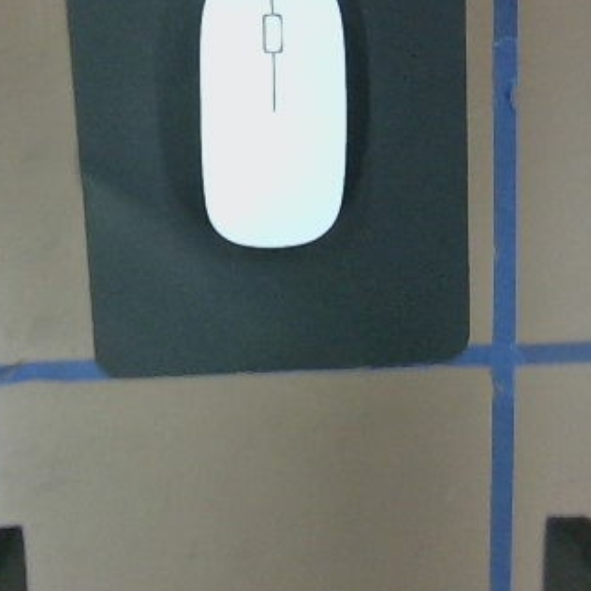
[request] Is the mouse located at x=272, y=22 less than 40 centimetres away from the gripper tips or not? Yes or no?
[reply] yes
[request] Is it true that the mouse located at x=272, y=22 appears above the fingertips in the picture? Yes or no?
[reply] yes
